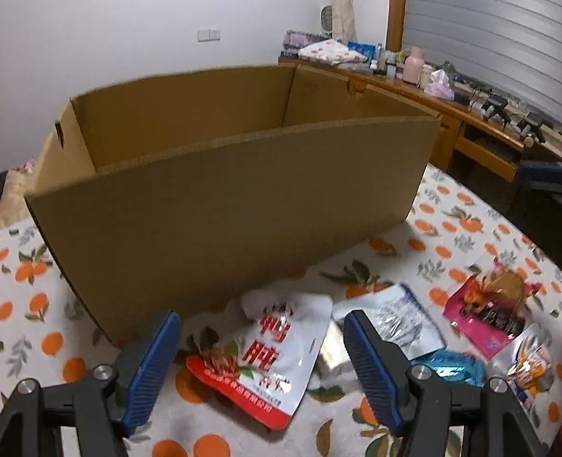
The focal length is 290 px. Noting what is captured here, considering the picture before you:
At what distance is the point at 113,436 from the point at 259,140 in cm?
12.6

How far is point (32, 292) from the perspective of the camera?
176 millimetres

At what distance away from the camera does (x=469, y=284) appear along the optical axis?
0.208 metres

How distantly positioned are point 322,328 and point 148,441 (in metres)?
0.127

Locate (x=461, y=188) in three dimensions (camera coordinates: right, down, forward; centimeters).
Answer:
(27.7, -6.3, 37.6)

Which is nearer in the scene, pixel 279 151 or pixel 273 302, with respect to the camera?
pixel 279 151

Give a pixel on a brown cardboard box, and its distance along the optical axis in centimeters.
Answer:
(228,209), 14.6 centimeters

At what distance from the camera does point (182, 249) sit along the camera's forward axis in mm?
144

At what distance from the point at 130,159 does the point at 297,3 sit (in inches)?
90.81

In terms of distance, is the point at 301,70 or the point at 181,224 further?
the point at 301,70

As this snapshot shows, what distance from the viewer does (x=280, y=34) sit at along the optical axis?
75.23 inches

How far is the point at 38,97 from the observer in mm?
1182

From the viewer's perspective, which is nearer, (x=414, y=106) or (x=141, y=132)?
(x=414, y=106)

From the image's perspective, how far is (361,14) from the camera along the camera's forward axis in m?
1.641

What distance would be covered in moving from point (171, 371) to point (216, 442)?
53mm

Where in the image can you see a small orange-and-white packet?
(532, 364)

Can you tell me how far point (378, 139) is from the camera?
18.1cm

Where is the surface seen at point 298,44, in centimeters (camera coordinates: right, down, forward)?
(14.9, -137.2, 183.3)

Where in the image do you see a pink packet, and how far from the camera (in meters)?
(495, 303), 0.186 meters

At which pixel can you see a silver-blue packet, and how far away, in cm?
(397,321), 17.4 cm

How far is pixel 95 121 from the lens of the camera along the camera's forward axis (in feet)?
0.843

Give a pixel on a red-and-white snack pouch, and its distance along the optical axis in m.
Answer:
(266, 368), 0.154 m
